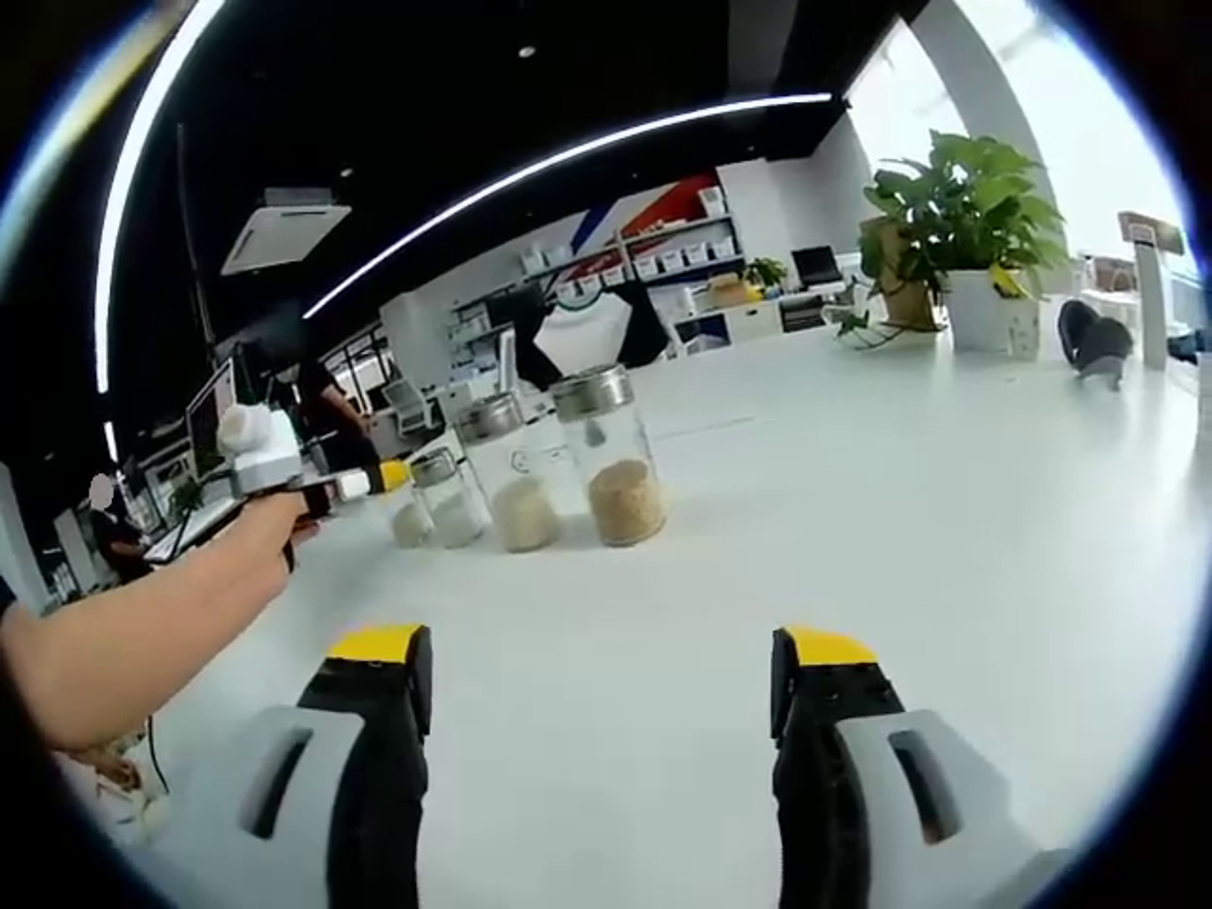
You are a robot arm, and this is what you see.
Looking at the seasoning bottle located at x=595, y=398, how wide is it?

about 0.049 m

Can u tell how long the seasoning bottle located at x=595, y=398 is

about 0.124 m

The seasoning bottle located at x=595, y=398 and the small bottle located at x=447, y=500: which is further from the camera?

the small bottle

